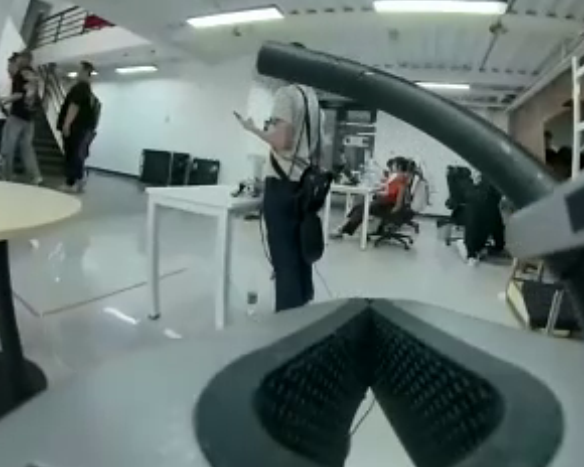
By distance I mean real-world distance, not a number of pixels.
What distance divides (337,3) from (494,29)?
1.84 metres

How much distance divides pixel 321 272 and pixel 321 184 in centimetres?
140.3

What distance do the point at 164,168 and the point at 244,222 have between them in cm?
211.4

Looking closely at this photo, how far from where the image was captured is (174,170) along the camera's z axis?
566.9 centimetres

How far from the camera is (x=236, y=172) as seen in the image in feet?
17.59

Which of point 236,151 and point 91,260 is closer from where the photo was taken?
point 91,260

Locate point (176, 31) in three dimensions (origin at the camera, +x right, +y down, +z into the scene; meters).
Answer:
(-1.995, -3.021, 4.125)

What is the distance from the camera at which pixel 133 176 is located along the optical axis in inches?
241.13

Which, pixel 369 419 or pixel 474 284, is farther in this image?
pixel 474 284

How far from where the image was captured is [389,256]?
11.573 feet

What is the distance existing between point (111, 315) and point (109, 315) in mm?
12

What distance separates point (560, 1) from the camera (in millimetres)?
1663

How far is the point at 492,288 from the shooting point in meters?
2.45

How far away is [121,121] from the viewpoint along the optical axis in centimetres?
595.4

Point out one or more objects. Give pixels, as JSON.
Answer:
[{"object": "hose", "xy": [401, 103]}]

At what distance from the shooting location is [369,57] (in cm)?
439.4

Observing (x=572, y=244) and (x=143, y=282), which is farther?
(x=143, y=282)

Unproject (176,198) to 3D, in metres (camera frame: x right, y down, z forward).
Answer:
(-0.634, -0.173, 1.683)
